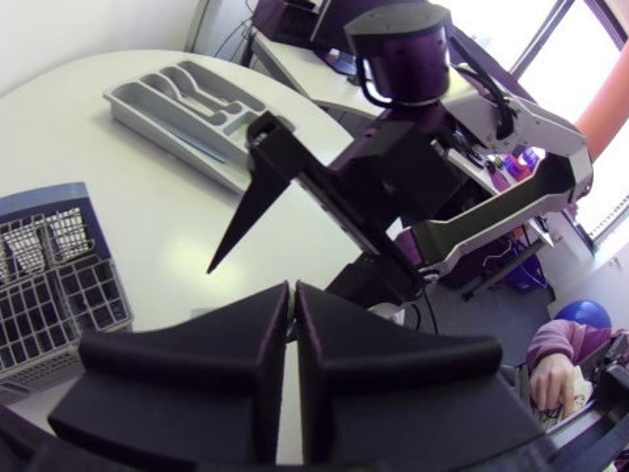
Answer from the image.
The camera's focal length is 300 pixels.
Depth to point (219,178), please. Roughly is fine. approx. 48 centimeters
between point (514,63) and point (485,341) which is further from camera point (514,63)
Roughly how far is point (366,206) from point (514,63) in the actual scene? Roughly is fine. approx. 251 centimeters
